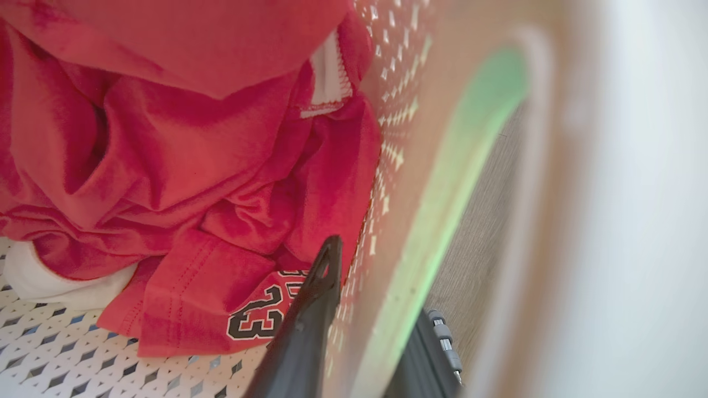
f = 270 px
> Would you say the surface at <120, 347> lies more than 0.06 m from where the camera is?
Yes.
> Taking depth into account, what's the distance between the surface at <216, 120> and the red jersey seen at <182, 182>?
0.033 m.
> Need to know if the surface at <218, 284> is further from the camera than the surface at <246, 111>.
Yes.
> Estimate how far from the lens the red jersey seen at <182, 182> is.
0.114 m.
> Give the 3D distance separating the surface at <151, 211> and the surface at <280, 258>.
0.063 m.
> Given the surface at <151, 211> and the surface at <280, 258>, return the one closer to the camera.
The surface at <151, 211>.
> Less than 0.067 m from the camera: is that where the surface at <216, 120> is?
No.
